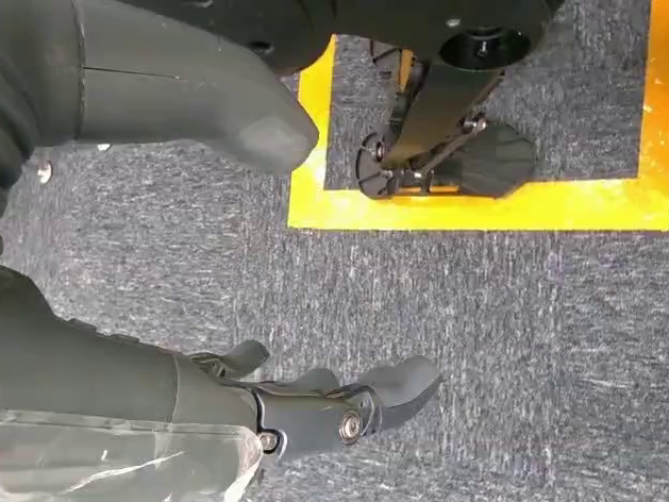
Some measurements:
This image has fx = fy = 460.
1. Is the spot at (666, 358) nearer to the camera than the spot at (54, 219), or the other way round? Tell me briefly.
The spot at (666, 358) is in front.
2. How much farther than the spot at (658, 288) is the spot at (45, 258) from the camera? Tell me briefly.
Something like 46.3 cm.
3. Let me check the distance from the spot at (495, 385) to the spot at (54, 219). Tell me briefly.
Best guess: 94.1 cm.
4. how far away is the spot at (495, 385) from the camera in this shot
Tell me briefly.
Approximately 58.8 cm.
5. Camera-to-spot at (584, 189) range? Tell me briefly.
56.4 cm.
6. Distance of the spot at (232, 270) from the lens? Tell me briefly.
77.8 cm from the camera.
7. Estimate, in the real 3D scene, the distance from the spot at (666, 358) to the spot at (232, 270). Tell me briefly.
My estimate is 60.7 cm.
